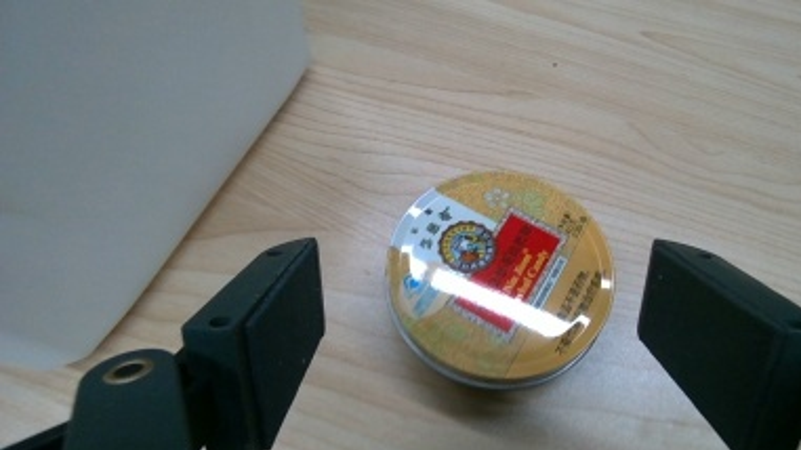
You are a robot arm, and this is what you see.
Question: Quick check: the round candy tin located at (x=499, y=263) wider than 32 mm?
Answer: Yes

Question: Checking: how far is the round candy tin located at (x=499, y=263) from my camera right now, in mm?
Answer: 138 mm

